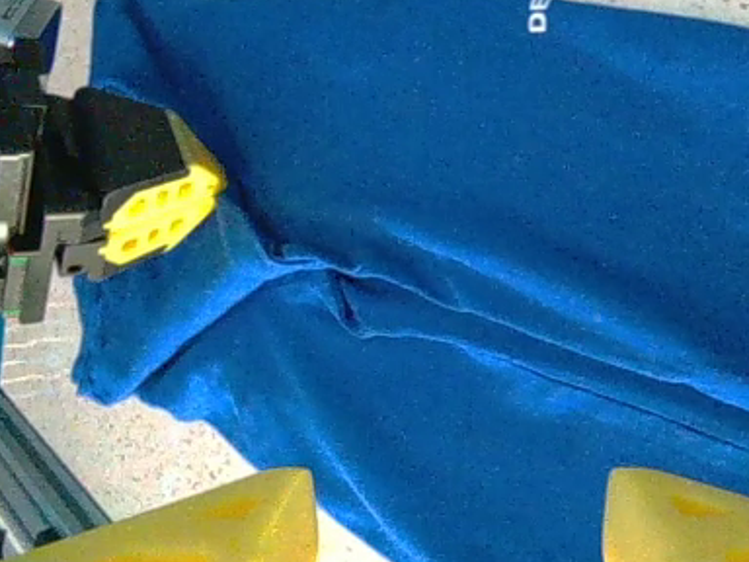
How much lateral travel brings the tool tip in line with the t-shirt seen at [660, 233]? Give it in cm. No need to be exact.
6 centimetres right or so.
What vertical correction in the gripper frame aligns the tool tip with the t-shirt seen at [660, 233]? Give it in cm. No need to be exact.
It's 3 centimetres down.
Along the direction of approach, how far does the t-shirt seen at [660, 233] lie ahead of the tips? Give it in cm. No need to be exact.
That'd be 14 centimetres.
